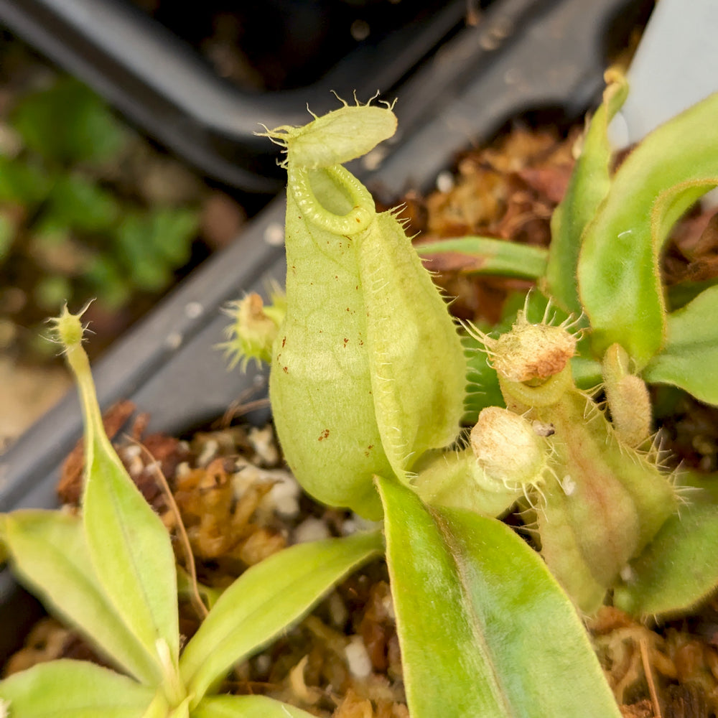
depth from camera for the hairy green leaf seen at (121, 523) Approximately 9.4cm
